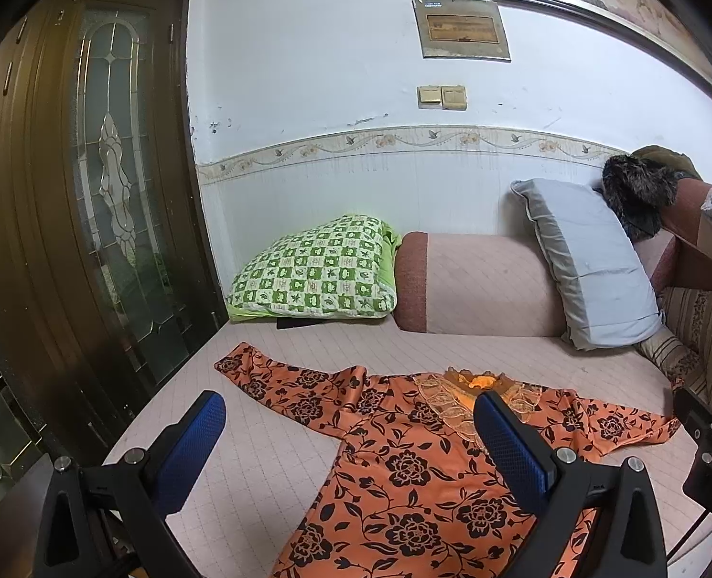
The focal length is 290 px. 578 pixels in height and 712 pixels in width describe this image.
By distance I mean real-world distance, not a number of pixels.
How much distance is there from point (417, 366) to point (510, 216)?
2.165ft

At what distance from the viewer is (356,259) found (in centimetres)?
82.0

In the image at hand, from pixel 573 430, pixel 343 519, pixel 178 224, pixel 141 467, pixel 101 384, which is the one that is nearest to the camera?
pixel 141 467

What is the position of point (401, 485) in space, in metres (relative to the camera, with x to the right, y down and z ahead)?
(0.074, 0.301, 0.372)

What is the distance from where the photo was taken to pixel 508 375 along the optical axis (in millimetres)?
582

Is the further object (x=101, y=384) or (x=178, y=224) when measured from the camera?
(x=178, y=224)

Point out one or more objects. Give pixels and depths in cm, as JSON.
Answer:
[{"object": "pink bed", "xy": [272, 457], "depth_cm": 43.7}]

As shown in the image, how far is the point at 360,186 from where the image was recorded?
1029 millimetres

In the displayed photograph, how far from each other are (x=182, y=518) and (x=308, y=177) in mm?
1115

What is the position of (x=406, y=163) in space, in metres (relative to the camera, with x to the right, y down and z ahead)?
(0.180, -0.445, 0.955)

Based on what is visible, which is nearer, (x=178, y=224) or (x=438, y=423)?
(x=438, y=423)

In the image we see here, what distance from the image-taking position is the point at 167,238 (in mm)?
974

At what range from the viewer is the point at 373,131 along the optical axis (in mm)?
936

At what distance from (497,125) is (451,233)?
0.45m

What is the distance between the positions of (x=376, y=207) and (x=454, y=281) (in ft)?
1.41

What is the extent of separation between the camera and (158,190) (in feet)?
2.95

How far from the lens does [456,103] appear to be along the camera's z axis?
824mm

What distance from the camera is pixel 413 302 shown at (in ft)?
2.69
